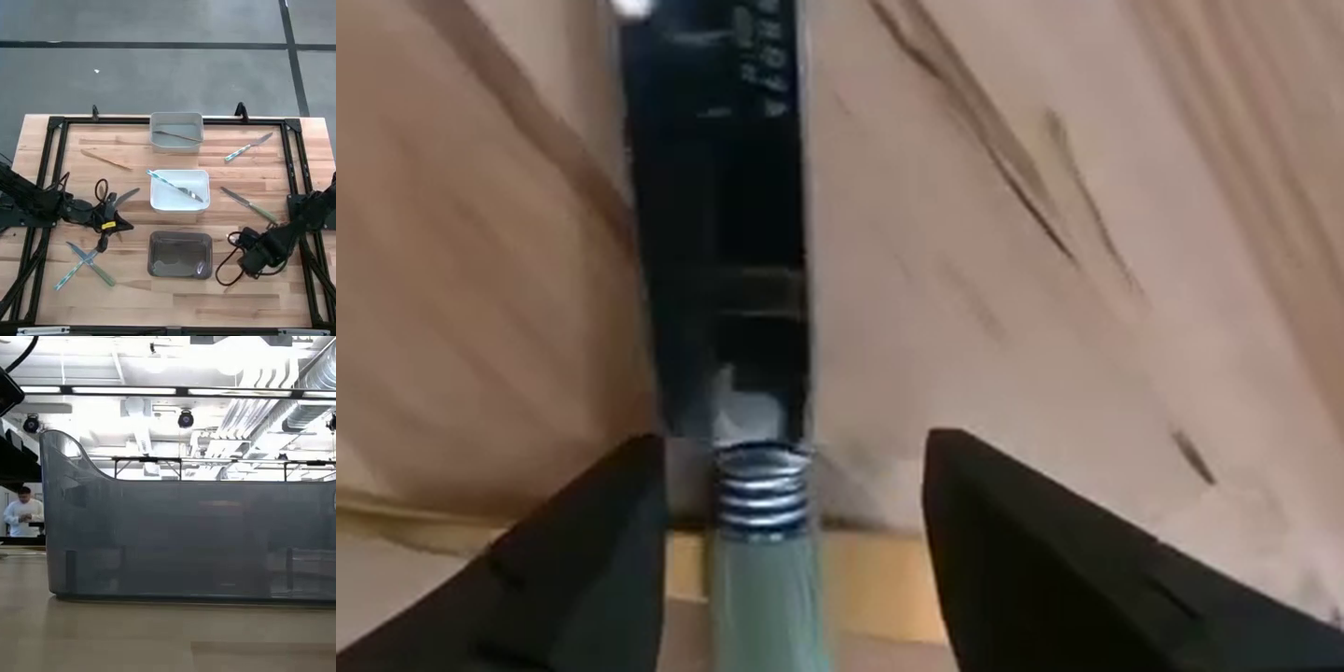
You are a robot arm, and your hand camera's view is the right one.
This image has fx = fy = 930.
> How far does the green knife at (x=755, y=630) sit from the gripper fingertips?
2.2 cm
